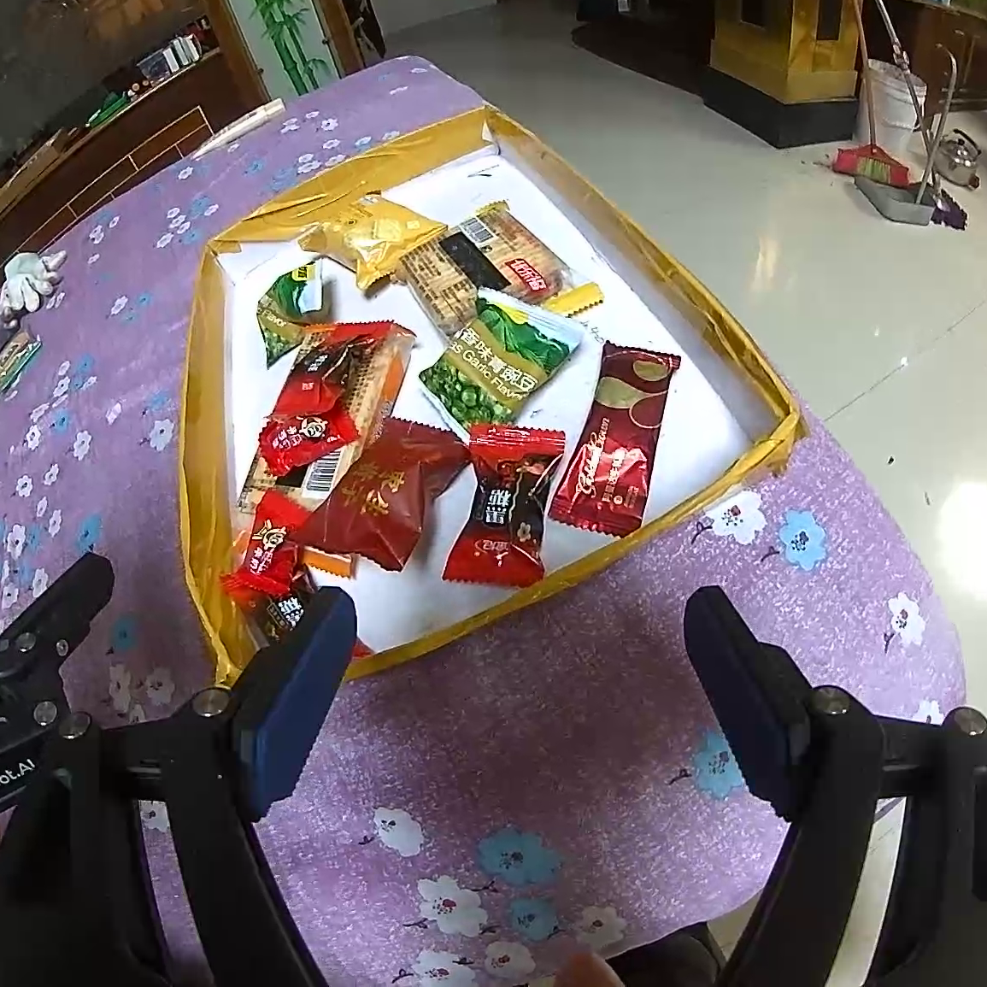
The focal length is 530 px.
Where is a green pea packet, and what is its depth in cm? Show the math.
Location: (515, 344)
Edges: (446, 416), (538, 307)
Apparent span = √((538 − 446)² + (416 − 307)²) = 143 px
Actual span ≈ 6.4 cm
Depth = focal length × actual span ÷ apparent span = 530 × 6.4 ÷ 143 = 23.7 cm
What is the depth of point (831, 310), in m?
1.21
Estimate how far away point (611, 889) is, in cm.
12.7
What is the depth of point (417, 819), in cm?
14.9
